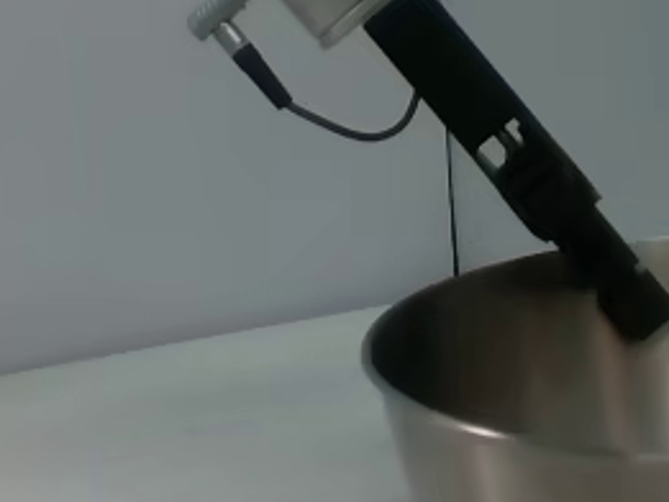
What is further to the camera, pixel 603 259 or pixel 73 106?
pixel 73 106

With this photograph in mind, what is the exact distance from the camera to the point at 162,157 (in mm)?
848

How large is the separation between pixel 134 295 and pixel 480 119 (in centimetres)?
39.1

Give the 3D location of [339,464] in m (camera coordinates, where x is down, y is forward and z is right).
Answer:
(0.085, 0.627, 0.002)

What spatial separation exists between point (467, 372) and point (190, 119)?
38.6cm

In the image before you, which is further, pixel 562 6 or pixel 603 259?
pixel 562 6

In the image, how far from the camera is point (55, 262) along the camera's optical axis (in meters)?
0.830

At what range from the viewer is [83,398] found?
767 mm

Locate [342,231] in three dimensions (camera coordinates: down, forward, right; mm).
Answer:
(-11, 900, 4)

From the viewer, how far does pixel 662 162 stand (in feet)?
2.504

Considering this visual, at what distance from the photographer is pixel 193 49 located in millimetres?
847

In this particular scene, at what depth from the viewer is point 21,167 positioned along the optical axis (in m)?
0.816

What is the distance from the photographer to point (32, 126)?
2.675 feet

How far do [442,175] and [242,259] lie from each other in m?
0.134

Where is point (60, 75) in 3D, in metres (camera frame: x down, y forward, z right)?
(-0.092, 0.818, -0.142)

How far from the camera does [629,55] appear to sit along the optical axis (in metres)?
0.770

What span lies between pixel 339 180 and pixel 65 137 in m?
0.161

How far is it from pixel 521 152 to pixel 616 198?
1.020 feet

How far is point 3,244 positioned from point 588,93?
0.313 meters

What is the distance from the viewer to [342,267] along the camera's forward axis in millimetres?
902
